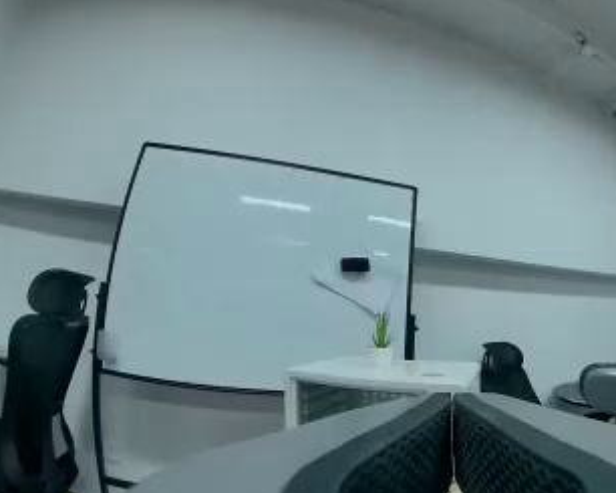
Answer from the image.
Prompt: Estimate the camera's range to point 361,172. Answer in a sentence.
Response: It's 1.47 meters away.

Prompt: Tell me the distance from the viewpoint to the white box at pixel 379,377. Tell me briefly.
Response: 0.59 meters or so.

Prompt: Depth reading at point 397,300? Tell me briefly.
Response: Around 1.17 meters.

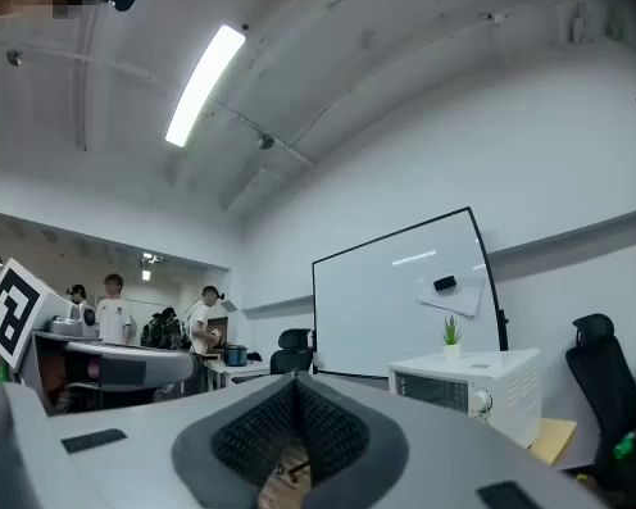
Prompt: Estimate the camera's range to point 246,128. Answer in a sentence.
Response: It's 1.98 meters away.

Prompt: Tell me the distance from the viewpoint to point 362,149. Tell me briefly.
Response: 1.86 meters or so.

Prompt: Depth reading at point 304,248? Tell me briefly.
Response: Around 2.02 meters.

